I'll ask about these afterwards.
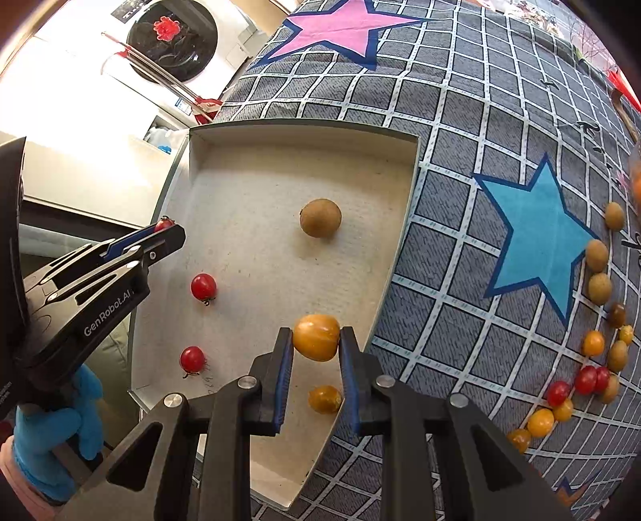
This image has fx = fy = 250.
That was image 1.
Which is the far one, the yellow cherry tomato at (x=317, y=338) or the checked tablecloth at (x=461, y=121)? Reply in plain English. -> Ranking the yellow cherry tomato at (x=317, y=338) and the checked tablecloth at (x=461, y=121) by depth, the farther comes out as the checked tablecloth.
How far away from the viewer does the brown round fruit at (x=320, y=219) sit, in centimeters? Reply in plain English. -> In this image, the depth of the brown round fruit at (x=320, y=219) is roughly 15.2 cm.
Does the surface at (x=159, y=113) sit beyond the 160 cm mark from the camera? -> No
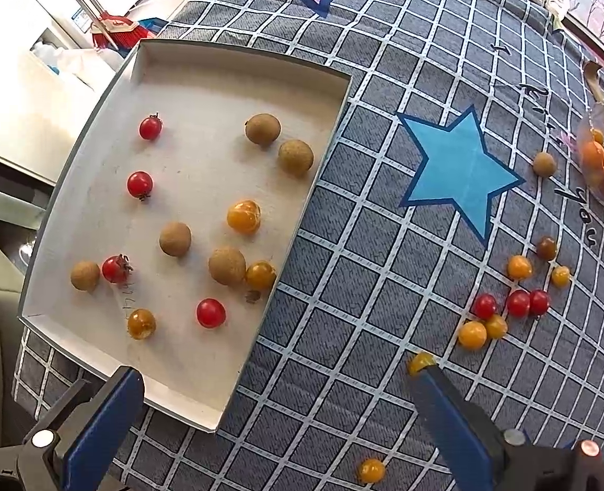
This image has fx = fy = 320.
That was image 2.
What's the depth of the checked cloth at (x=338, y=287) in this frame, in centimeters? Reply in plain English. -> Seen from the camera, the checked cloth at (x=338, y=287) lies at a depth of 24.1 cm.
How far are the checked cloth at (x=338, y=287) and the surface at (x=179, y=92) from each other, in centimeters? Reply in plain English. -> The actual distance between the checked cloth at (x=338, y=287) and the surface at (x=179, y=92) is close to 23.0 cm.
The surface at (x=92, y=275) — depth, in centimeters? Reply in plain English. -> The estimated depth of the surface at (x=92, y=275) from the camera is 22.4 cm.
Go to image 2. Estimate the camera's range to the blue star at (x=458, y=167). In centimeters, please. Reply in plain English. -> The picture puts the blue star at (x=458, y=167) at a depth of 25.8 cm.
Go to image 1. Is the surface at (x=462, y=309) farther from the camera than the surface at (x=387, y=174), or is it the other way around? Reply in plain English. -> Of the surface at (x=462, y=309) and the surface at (x=387, y=174), the camera is farther from the surface at (x=387, y=174).
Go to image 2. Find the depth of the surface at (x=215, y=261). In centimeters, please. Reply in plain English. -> The distance between the lens and the surface at (x=215, y=261) is 22.0 cm.
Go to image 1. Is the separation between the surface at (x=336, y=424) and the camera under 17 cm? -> Yes
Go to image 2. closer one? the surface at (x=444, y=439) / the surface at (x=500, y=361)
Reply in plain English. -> Of the surface at (x=444, y=439) and the surface at (x=500, y=361), nearest the camera position is the surface at (x=444, y=439).
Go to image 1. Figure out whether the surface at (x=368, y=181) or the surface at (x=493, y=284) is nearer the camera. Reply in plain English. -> The surface at (x=493, y=284) and the surface at (x=368, y=181) differ in depth, and the closer of them is the surface at (x=493, y=284).
